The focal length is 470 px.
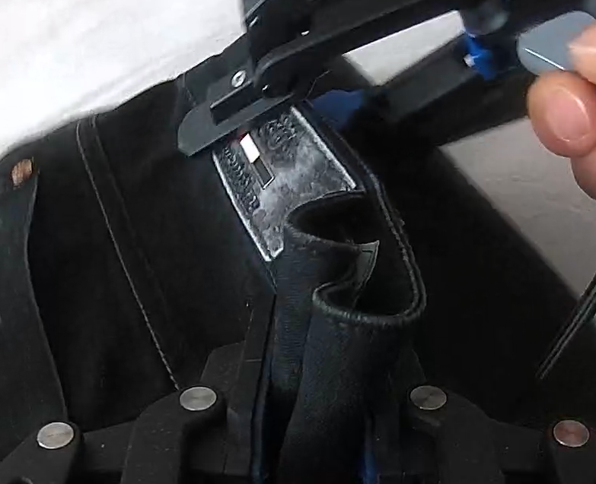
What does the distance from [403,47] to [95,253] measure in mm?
268

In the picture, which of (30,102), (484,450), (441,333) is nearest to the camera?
(484,450)

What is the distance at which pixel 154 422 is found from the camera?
0.248 feet

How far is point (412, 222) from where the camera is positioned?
21.3 centimetres

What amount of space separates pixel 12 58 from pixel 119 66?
0.176 metres

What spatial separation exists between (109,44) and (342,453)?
44.0cm

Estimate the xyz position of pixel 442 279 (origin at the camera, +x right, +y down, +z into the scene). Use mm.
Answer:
(63, 17, 198)

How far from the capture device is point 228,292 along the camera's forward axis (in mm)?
204

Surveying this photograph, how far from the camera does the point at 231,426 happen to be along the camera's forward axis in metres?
0.078

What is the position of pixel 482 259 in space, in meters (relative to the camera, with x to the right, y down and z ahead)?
(0.084, 0.009, 0.203)

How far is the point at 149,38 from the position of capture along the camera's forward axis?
1.314 feet

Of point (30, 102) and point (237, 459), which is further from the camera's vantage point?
point (30, 102)

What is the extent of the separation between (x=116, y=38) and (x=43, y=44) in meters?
0.106

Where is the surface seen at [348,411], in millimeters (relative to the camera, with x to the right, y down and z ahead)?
(8, 30, 78)

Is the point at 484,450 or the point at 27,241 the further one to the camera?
the point at 27,241

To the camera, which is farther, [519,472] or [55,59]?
[55,59]

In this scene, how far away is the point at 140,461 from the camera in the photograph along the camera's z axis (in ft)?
0.216

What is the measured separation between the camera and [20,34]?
18.32 inches

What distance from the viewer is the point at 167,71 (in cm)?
35.8

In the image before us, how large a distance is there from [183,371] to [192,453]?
0.121 metres

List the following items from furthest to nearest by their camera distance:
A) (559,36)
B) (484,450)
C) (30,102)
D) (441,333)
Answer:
1. (30,102)
2. (441,333)
3. (559,36)
4. (484,450)

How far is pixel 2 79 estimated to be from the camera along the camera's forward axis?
39.8 centimetres

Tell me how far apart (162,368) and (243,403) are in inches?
4.74
